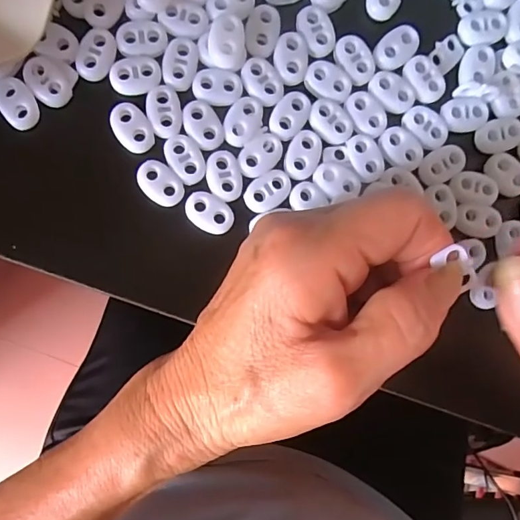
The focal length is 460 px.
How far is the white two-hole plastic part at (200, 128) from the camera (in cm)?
20.7
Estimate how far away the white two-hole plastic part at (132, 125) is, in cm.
20.5
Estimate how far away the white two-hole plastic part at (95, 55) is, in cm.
20.6
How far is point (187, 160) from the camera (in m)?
0.20
